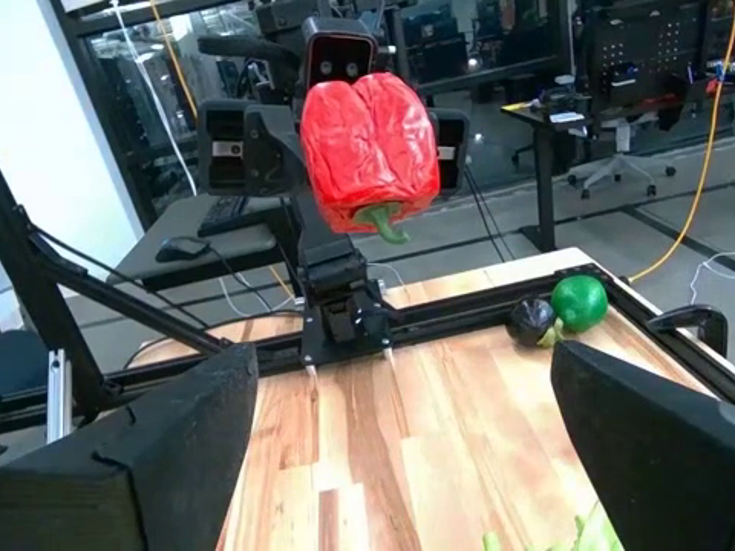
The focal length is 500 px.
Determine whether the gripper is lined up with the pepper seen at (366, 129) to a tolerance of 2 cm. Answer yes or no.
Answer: No
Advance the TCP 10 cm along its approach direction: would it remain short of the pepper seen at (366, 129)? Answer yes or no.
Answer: Yes
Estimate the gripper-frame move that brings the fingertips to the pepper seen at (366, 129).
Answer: 1.0 cm left, 3.7 cm up, 16.5 cm forward
